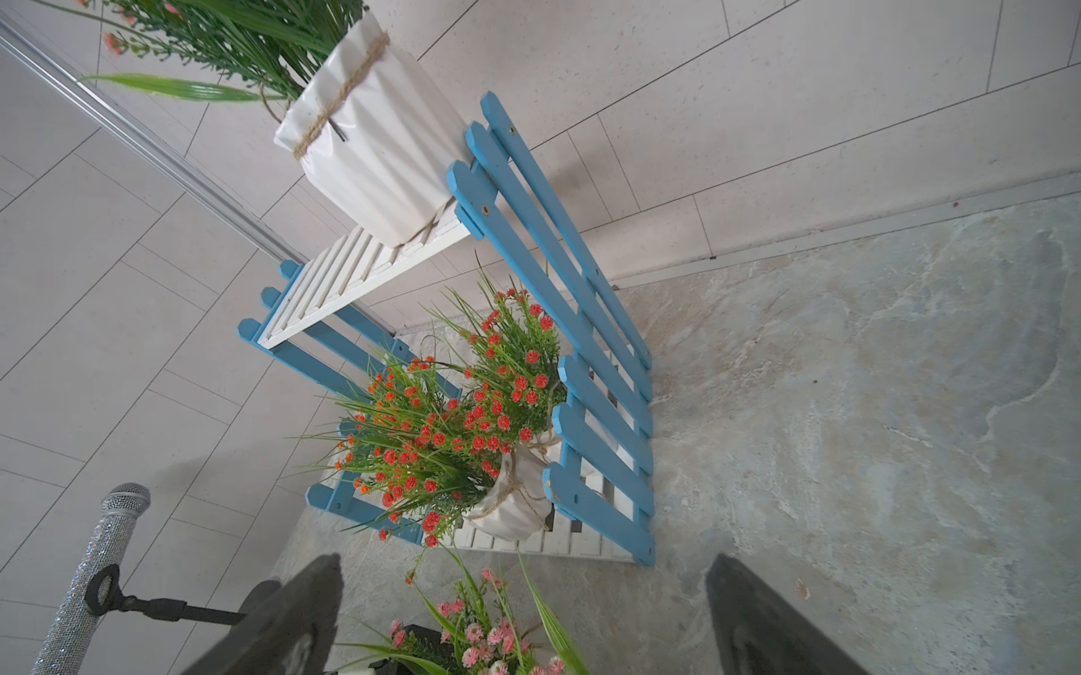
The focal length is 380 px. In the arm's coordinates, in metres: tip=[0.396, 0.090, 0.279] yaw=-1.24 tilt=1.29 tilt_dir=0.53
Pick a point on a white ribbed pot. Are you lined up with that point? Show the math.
White ribbed pot: at (380, 170)
Spot straight below the gripper: below the picture
Gap right in the picture ≈ -0.056 m
Gap up in the picture ≈ 0.184 m
Picture right, in the arm's axes = (cos(yaw), sin(yaw)) = (cos(-1.24), sin(-1.24)) = (0.325, -0.946)
Picture up, in the arm's axes = (-sin(yaw), cos(yaw)) = (0.946, 0.325)
Move = gap right · picture right + gap up · picture up = -0.056 · (0.325, -0.946) + 0.184 · (0.946, 0.325) = (0.156, 0.113) m
Goal = tip + move = (0.396, 0.090) + (0.156, 0.113) = (0.552, 0.203) m
Distance to move = √(0.156² + 0.113²) = 0.193 m
Lined up (within 0.02 m)? 0.193 ≥ 0.02, so no
